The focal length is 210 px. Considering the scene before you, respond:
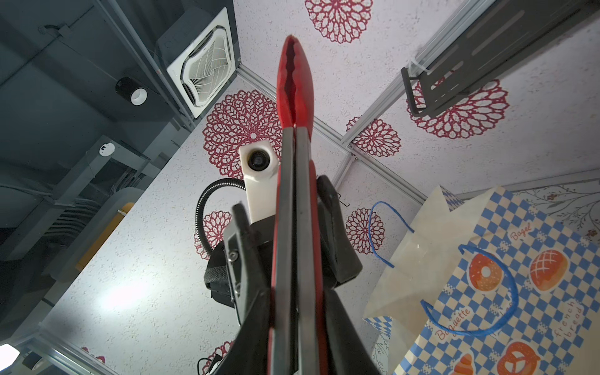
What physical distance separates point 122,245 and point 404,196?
1071mm

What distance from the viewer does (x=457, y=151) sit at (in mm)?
614

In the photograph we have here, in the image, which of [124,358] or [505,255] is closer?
[505,255]

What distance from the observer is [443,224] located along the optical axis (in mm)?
371

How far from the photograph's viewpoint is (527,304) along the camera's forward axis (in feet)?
0.85

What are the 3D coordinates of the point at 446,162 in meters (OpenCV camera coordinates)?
(0.476, -0.061, 0.671)

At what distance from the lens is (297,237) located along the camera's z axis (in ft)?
0.30

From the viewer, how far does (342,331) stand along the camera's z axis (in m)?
0.07

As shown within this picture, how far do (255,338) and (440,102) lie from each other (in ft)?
1.60

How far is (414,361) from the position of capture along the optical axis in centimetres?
25.2

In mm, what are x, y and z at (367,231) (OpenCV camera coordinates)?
(278, 184, 847)

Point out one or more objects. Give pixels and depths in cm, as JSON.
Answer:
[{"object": "bag", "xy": [519, 276], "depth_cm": 26.3}]

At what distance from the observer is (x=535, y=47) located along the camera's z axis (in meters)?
0.28

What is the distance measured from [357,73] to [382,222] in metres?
0.55

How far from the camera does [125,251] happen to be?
2.270ft

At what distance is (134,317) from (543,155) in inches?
47.16

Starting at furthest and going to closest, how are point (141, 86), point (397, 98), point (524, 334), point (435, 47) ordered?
point (141, 86) > point (397, 98) > point (435, 47) > point (524, 334)

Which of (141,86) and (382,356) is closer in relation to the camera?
(382,356)
